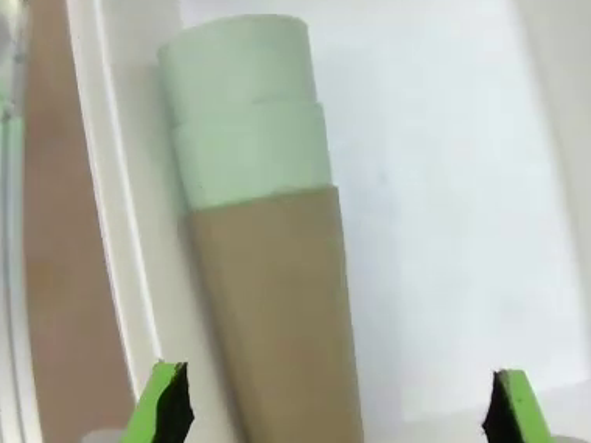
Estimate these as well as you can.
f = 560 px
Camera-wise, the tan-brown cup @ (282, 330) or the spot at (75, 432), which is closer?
The tan-brown cup @ (282, 330).
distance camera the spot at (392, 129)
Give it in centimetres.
Approximately 30.4 cm.
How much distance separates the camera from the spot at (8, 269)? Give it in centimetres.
Approximately 59.4 cm.
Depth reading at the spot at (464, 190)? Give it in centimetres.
Approximately 29.9 cm.
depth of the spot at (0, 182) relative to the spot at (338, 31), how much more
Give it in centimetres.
Approximately 32.2 cm.
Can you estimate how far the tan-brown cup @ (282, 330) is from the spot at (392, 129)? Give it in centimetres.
Approximately 13.0 cm.
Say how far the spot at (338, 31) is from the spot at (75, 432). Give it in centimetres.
Approximately 35.2 cm.
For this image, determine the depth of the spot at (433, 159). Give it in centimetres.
Approximately 30.1 cm.
